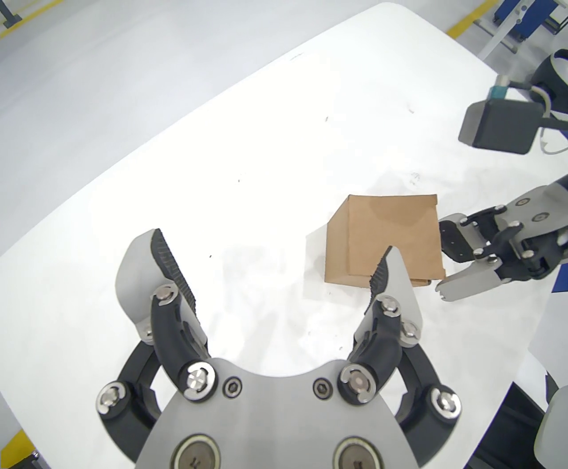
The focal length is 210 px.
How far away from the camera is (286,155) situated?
12.24 inches

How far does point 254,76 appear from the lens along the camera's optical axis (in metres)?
0.349

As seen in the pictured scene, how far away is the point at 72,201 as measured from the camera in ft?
0.861

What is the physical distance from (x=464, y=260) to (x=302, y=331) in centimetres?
20.6

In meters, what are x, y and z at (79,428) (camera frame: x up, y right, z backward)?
(-0.195, -0.204, -0.193)

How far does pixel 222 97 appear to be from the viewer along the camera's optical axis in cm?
33.1

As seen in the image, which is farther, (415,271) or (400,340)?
(415,271)

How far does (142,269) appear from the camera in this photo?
0.078 meters

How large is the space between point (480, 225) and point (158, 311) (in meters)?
0.286

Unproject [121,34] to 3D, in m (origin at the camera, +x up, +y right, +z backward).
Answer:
(1.381, -1.044, -1.286)

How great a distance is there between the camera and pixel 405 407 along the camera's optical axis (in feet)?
0.224

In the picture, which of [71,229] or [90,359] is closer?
[90,359]

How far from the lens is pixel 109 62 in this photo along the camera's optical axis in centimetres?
121.4

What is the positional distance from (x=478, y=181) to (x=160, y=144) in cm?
50.2

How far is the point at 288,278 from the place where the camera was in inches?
10.29

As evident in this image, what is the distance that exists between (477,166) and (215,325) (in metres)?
0.478

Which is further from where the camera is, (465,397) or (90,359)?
(465,397)

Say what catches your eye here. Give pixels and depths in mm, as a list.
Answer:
- carton (381, 240): 200 mm
